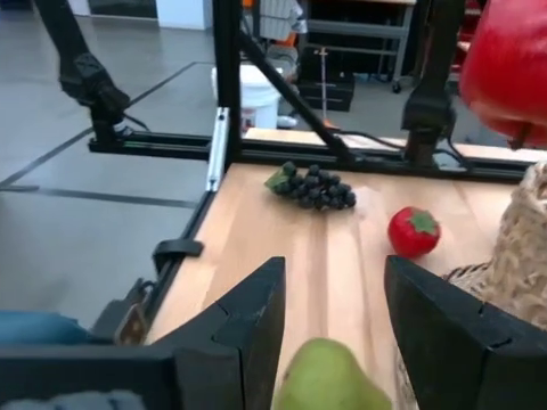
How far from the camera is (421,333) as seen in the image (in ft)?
0.26

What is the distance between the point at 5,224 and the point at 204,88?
7.540ft

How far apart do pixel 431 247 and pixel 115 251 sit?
1.56m

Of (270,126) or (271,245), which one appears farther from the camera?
(270,126)

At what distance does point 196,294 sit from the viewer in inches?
16.90

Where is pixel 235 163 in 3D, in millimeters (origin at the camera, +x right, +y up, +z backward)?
(-70, 78, -703)

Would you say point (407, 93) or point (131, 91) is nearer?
point (131, 91)

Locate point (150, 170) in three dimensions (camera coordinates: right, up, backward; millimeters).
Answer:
(-757, 215, -2351)

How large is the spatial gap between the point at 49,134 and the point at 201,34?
11.402 ft

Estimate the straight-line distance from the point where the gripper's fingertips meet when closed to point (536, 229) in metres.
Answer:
0.20

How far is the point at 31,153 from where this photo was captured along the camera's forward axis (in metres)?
2.52

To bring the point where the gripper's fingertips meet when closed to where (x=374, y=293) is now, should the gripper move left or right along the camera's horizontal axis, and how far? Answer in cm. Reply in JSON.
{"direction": "right", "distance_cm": 10.2}

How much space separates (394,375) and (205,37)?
230.10 inches

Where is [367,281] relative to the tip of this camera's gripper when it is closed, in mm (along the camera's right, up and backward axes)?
(98, -75, -338)

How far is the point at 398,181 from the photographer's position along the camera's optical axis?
66.2cm

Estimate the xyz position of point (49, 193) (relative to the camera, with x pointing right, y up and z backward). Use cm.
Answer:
(-123.2, 6.5, -211.5)

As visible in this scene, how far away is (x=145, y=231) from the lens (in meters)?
1.83

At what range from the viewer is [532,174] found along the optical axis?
0.28m

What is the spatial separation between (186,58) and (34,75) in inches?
62.76

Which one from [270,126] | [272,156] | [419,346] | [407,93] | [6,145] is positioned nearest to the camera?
[419,346]

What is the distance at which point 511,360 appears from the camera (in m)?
0.05

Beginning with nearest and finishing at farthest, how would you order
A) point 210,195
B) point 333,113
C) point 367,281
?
point 367,281, point 210,195, point 333,113

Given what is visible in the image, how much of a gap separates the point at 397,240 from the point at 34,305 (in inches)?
58.04

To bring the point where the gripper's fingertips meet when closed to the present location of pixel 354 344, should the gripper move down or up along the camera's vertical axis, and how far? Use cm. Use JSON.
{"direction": "down", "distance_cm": 12.4}

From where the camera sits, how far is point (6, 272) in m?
1.59

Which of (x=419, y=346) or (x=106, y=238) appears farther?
(x=106, y=238)

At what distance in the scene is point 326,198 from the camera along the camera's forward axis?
21.80 inches
